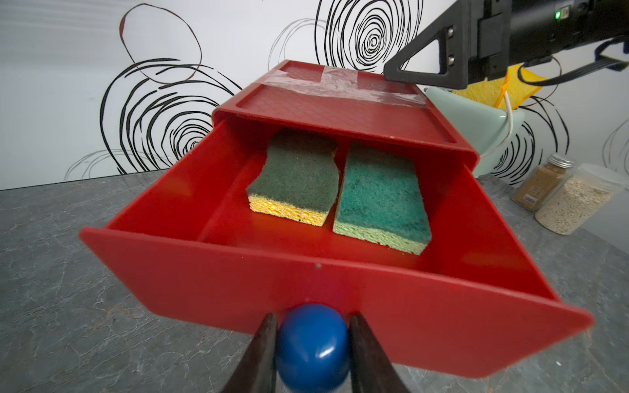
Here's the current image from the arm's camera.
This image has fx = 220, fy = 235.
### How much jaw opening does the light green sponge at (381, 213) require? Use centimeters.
Approx. 6.7 cm

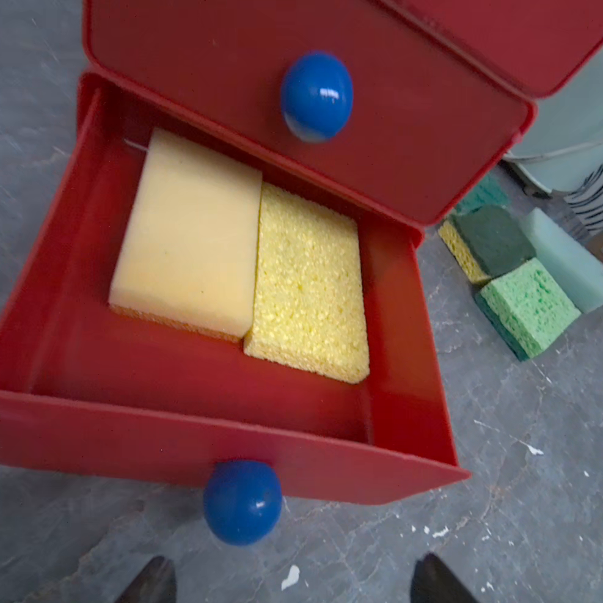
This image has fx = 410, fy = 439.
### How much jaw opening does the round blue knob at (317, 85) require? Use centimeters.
Approx. 2.9 cm

